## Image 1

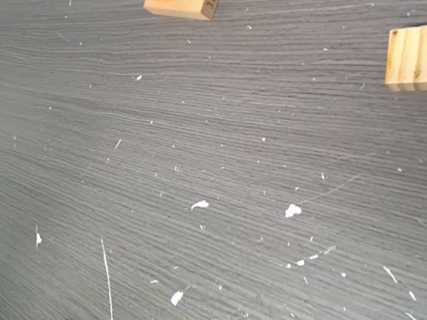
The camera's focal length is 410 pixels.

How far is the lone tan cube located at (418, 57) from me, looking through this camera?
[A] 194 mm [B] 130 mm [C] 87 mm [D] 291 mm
[A] 194 mm
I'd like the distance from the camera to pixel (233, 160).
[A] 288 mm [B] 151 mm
[A] 288 mm
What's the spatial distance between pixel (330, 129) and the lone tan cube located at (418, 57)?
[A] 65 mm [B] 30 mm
[A] 65 mm
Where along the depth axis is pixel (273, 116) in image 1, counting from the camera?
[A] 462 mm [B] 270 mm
[B] 270 mm
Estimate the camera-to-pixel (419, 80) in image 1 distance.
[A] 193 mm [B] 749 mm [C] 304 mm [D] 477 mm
[A] 193 mm
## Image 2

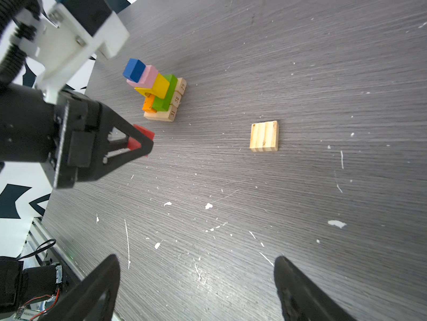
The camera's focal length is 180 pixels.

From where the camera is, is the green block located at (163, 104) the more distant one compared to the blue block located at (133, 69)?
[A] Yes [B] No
[A] Yes
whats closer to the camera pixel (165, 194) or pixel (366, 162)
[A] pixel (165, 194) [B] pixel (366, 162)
[B] pixel (366, 162)
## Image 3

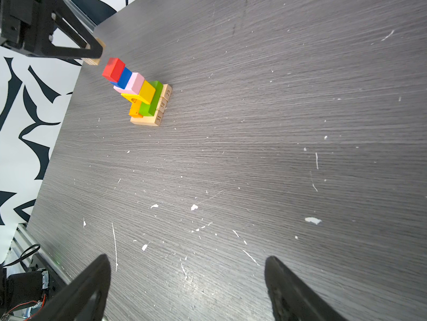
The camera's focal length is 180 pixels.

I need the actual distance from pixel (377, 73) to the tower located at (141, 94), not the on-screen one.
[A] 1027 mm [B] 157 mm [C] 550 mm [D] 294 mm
[D] 294 mm
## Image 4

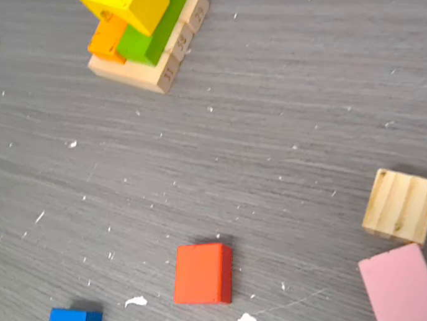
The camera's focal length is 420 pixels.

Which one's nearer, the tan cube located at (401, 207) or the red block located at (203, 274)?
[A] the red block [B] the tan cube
[B] the tan cube
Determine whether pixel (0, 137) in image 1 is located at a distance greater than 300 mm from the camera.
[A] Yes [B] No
[A] Yes
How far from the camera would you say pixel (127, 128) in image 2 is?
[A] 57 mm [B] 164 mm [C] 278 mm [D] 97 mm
[B] 164 mm
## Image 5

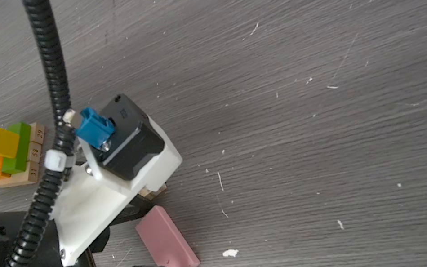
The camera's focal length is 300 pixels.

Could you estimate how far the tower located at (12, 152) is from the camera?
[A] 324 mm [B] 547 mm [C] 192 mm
[A] 324 mm
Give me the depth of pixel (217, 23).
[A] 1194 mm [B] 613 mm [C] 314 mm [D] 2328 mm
[C] 314 mm
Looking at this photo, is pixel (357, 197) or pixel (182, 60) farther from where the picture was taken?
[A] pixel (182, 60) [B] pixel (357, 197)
[A] pixel (182, 60)
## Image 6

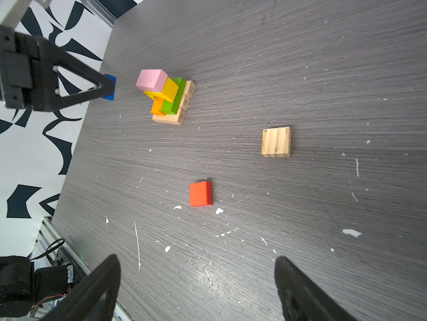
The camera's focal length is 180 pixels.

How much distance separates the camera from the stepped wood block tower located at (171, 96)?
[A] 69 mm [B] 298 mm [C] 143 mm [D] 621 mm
[B] 298 mm
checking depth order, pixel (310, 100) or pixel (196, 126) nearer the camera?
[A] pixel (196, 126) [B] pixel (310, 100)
[B] pixel (310, 100)
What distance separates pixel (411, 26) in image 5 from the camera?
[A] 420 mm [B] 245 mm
[B] 245 mm
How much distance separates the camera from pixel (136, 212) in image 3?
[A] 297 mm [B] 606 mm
[A] 297 mm
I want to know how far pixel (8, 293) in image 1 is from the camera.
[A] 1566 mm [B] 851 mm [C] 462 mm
[C] 462 mm
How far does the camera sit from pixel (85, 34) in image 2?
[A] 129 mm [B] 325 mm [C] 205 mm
[A] 129 mm
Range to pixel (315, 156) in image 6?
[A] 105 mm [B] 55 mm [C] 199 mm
[C] 199 mm
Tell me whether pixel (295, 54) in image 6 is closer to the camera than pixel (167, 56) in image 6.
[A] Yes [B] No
[A] Yes
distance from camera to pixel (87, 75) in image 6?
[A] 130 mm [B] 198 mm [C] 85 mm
[B] 198 mm
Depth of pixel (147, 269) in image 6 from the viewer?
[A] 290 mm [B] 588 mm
[A] 290 mm
